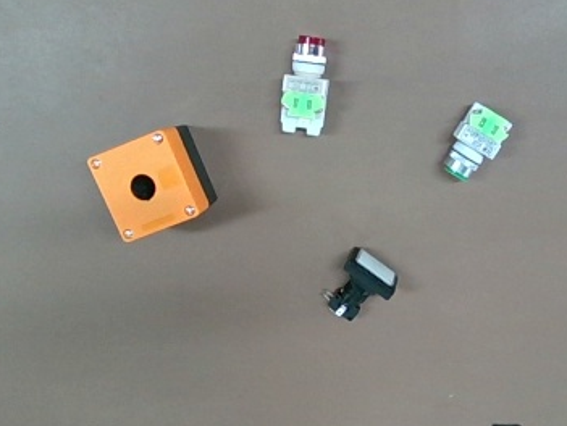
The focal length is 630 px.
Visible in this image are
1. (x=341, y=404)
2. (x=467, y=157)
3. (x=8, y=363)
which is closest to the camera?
(x=467, y=157)

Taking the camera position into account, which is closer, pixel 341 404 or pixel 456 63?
pixel 456 63

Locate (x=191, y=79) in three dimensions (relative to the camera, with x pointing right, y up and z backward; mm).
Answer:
(-80, 119, -567)

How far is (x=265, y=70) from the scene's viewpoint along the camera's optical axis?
555mm

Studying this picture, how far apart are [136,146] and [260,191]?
0.119 metres

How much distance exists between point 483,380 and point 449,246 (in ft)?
0.458

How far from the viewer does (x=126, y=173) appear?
1.732 ft

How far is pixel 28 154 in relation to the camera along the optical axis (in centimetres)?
60.4

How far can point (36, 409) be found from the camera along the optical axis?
0.664 meters

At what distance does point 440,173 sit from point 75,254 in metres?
0.353

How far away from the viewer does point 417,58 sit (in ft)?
1.752

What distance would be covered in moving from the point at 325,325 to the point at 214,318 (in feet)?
0.353

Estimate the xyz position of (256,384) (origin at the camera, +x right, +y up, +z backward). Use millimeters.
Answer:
(-26, -169, -624)

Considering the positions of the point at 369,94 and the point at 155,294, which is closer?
the point at 369,94

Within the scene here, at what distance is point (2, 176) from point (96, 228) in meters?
0.099

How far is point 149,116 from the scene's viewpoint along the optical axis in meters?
0.580

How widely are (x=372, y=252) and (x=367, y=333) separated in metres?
0.081

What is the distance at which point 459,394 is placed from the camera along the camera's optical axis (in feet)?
1.958

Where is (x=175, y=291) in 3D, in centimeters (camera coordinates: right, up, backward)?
(-10.2, -7.5, -61.4)

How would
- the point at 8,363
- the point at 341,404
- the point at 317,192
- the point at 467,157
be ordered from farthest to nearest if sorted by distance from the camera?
1. the point at 8,363
2. the point at 341,404
3. the point at 317,192
4. the point at 467,157

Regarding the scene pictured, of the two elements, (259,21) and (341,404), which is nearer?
(259,21)

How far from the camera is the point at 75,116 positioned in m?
0.589

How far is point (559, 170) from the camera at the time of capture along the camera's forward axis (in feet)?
1.761
